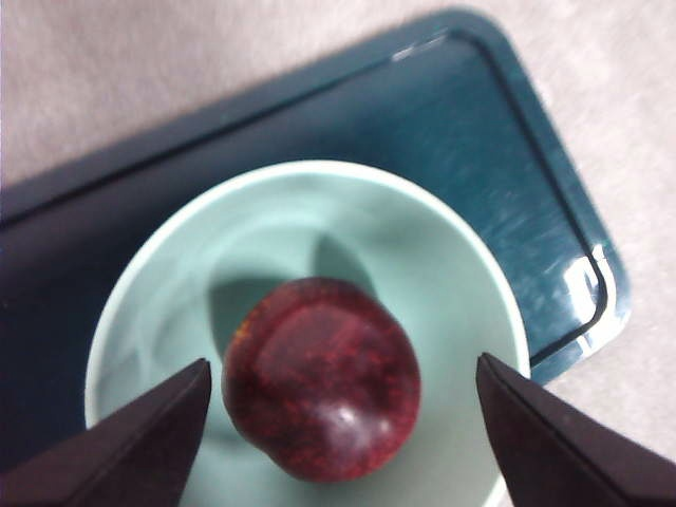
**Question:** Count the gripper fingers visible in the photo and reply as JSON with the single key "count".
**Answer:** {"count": 2}

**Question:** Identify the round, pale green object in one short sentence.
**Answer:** It is a bowl.

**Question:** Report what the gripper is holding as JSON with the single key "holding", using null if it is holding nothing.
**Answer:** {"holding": null}

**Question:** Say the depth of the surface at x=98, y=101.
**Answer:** 7.0 inches.

